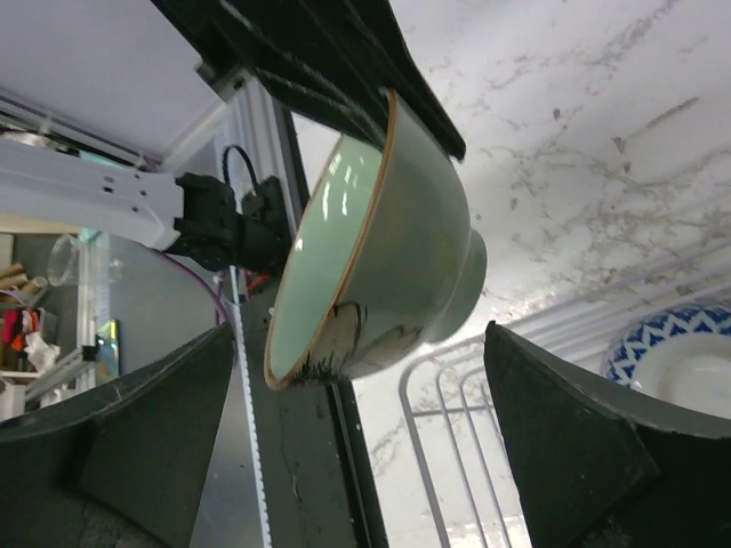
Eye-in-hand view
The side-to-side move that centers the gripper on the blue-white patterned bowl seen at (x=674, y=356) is seventeen centimetres right.
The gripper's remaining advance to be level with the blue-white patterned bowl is four centimetres.
